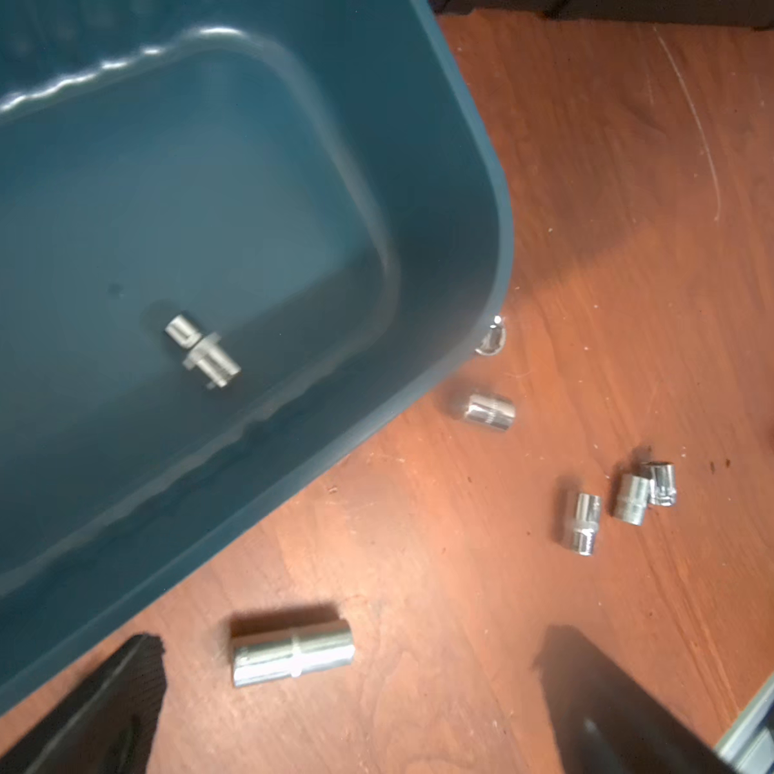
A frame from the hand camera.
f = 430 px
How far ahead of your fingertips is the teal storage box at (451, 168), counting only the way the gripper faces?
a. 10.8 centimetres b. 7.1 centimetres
a.
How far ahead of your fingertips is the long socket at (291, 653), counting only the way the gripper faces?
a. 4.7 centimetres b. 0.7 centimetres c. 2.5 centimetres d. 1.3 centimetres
a.
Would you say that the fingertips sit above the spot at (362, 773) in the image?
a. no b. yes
b.
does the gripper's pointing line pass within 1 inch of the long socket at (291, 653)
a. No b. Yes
a.
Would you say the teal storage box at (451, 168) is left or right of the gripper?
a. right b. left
a.
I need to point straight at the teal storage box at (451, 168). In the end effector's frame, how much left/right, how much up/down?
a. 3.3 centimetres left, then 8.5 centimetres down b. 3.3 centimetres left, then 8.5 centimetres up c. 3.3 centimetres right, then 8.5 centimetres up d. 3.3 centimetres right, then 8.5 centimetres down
c.
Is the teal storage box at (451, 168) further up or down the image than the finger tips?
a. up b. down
a.
